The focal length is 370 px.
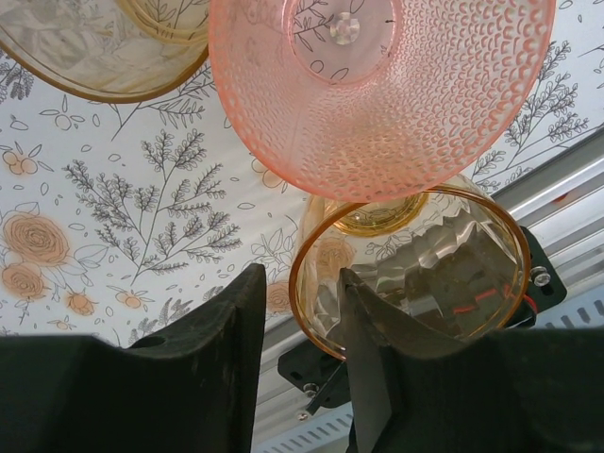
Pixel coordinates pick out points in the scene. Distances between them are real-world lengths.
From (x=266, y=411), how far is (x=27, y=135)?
27.5 centimetres

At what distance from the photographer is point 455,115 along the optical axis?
0.108 metres

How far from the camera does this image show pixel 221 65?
0.086 m

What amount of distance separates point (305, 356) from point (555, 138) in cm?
21.2

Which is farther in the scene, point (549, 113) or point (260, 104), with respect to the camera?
point (549, 113)

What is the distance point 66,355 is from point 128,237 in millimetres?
214

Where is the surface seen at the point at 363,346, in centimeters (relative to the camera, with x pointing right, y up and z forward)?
(1.5, -2.8, 8.7)

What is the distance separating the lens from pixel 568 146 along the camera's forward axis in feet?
0.638

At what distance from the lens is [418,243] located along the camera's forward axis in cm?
22.8

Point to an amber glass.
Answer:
[415,274]

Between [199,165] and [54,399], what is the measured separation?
0.600 ft

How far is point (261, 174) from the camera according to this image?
0.675 ft

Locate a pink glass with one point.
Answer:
(377, 94)

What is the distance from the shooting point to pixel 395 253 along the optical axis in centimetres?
23.3

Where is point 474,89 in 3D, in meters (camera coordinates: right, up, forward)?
(0.050, 0.040, 0.105)

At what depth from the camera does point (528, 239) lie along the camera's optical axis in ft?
0.695

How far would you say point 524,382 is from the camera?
31mm

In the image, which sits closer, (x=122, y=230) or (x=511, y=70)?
(x=511, y=70)
